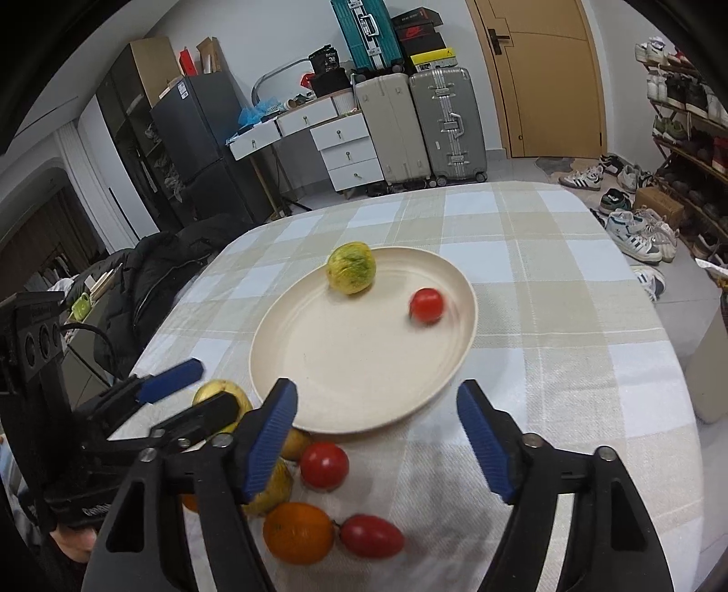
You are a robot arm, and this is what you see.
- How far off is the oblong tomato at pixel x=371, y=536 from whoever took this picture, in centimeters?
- Around 10.9 cm
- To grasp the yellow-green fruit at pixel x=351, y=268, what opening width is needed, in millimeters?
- Around 48 mm
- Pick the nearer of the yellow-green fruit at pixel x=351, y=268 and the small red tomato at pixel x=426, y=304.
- The small red tomato
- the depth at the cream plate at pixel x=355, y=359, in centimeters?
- Around 22.5 cm
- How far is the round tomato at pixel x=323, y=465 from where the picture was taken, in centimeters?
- Around 14.4 cm
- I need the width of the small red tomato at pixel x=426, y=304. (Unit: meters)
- Around 0.030 m
